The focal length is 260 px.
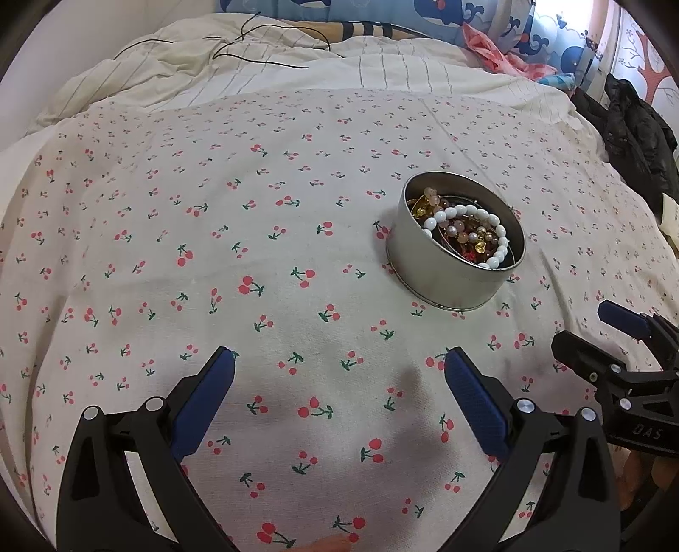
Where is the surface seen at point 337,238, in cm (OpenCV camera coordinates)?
(0.0, -2.7, 18.8)

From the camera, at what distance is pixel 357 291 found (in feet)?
0.546

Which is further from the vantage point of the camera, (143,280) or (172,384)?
(143,280)

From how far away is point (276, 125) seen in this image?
28.0cm

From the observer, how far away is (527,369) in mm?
143

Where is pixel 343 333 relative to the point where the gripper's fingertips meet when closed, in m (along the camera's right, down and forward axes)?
(0.004, -0.002, 0.021)

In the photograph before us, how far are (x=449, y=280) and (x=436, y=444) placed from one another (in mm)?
98

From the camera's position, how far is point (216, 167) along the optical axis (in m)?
0.223

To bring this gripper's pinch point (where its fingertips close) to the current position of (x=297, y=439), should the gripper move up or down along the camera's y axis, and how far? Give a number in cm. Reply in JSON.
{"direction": "down", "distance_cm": 5.0}

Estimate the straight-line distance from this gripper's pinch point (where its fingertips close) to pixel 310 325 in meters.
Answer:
0.029

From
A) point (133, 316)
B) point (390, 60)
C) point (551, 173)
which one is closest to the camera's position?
point (133, 316)

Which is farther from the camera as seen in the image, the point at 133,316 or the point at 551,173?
the point at 551,173

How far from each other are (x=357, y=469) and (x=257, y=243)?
0.520 ft

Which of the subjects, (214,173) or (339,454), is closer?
(339,454)

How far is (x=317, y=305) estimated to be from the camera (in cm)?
16.0

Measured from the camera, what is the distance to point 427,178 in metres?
0.184

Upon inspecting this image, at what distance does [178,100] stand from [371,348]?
23.20 inches

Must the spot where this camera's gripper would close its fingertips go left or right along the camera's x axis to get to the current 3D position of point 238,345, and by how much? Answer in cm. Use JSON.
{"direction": "left", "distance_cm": 6.1}

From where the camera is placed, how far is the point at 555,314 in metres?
0.161

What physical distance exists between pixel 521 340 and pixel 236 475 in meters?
0.203

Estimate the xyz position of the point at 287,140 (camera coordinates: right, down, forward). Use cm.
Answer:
(-5.6, -15.3, 26.2)

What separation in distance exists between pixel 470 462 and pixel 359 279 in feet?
0.453

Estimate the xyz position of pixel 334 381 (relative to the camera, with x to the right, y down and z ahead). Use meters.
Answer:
(-0.002, 0.058, 0.138)

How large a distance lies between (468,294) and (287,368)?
4.77 inches

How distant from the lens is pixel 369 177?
0.238m

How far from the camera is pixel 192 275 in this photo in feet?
0.551

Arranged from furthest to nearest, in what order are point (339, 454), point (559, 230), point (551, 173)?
point (551, 173) → point (559, 230) → point (339, 454)
